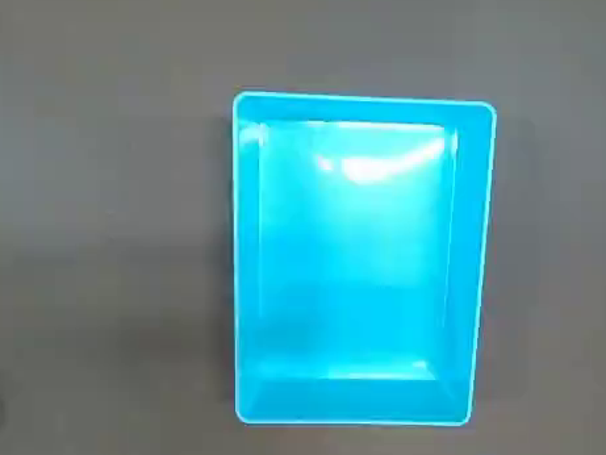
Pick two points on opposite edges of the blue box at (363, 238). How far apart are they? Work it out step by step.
Actual size ≈ 32.1 cm
Endpoints: (362, 423), (364, 96)
Size in pixels = sqrt((364 - 362)^2 + (423 - 96)^2) = 327 px
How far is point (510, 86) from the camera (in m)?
0.550
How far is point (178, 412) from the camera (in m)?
0.611
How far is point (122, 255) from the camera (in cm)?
57.0
